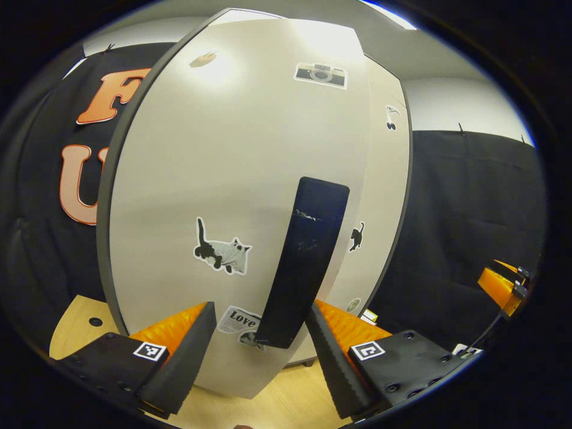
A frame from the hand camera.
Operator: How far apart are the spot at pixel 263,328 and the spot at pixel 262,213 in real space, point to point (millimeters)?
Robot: 116
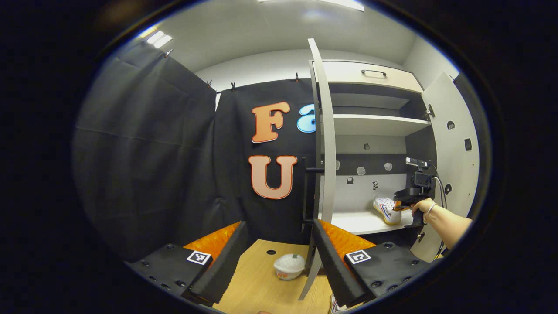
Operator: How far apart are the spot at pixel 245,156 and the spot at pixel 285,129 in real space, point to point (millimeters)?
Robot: 352
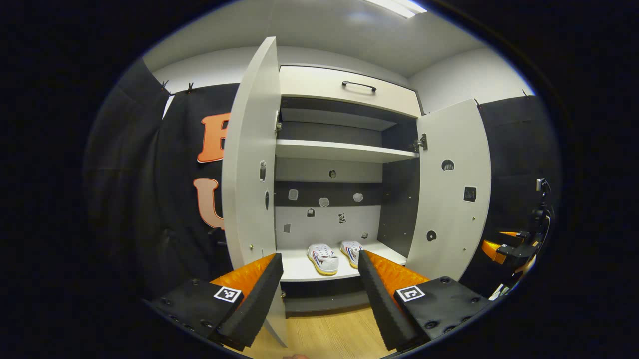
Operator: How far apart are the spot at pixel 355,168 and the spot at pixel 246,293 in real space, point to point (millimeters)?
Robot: 723
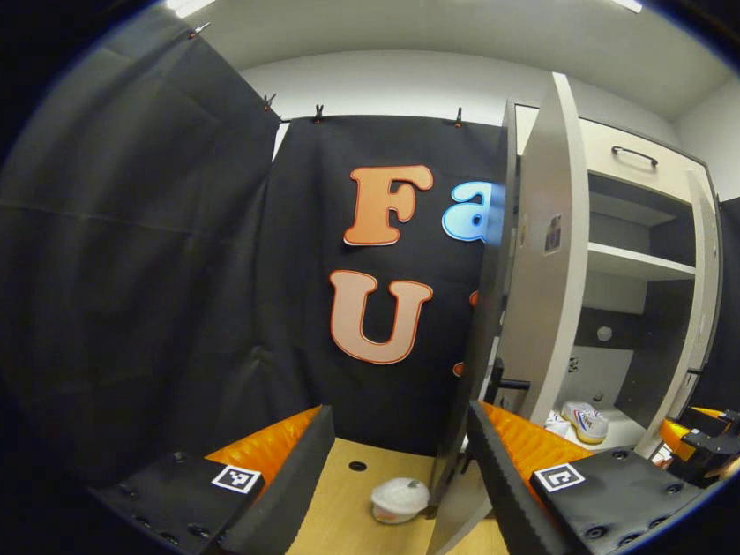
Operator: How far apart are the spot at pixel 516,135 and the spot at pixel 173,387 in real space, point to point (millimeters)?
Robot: 1055
